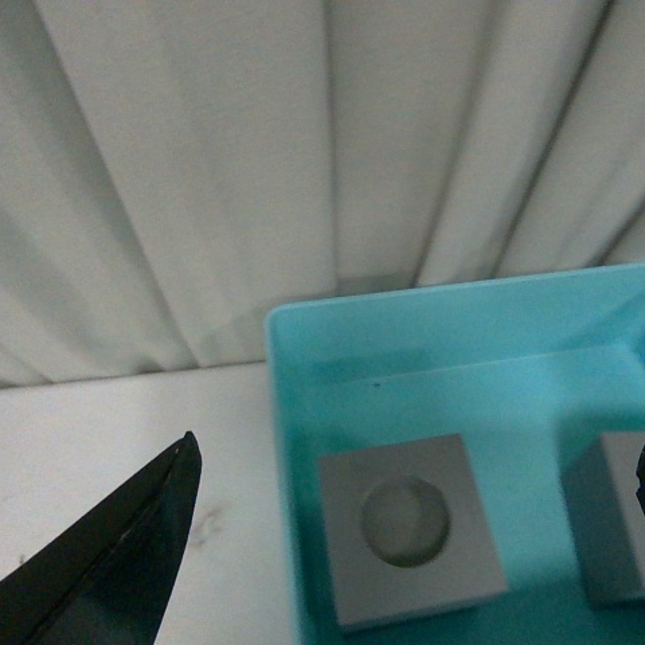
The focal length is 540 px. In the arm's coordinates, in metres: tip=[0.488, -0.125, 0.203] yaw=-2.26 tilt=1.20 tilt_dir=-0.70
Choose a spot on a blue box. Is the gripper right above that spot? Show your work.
Blue box: pixel (528, 366)
Going straight down, the gripper lands at: (357, 632)
Offset right in the image ≈ 0.141 m
Offset up in the image ≈ 0.205 m
Image right, in the arm's axes = (cos(yaw), sin(yaw)) = (cos(-2.26), sin(-2.26)) = (-0.636, -0.772)
Image up, in the arm's axes = (-sin(yaw), cos(yaw)) = (0.772, -0.636)
Move = offset right × image right + offset up × image up = 0.141 × (-0.636, -0.772) + 0.205 × (0.772, -0.636) = (0.069, -0.239) m
Target = tip + move = (0.488, -0.125) + (0.069, -0.239) = (0.557, -0.364) m
Distance to move = √(0.069² + (-0.239)²) = 0.249 m
Lined up (within 0.02 m)? 0.249 ≥ 0.02, so no
